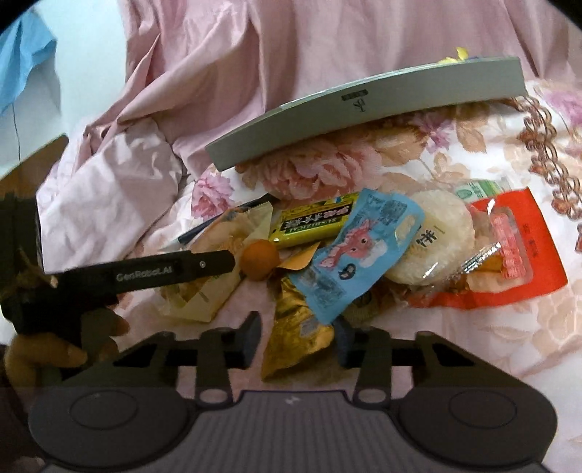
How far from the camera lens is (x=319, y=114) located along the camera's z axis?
0.217 m

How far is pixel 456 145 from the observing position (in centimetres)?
21.0

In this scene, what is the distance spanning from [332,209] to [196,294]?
13.8 centimetres

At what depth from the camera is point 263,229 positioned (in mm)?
254

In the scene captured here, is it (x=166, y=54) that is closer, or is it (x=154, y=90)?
(x=154, y=90)

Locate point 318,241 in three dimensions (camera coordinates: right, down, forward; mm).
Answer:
(21, -10, 232)

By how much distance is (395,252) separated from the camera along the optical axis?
13.6 cm

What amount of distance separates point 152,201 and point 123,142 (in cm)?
11.8

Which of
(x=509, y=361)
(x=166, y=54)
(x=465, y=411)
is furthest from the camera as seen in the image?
(x=166, y=54)

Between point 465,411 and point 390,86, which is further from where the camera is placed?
point 390,86

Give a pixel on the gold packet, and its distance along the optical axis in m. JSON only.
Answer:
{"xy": [297, 334], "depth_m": 0.150}

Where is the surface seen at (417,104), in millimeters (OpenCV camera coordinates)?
(104, -125, 184)

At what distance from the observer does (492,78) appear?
137 millimetres

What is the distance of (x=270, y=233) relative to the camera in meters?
0.259

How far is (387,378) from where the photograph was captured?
6.3 cm

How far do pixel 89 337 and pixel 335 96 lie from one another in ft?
0.857

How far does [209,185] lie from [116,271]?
0.860ft

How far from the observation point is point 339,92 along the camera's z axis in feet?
0.646

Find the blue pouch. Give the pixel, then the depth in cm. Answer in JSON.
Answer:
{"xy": [357, 251], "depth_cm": 15.3}
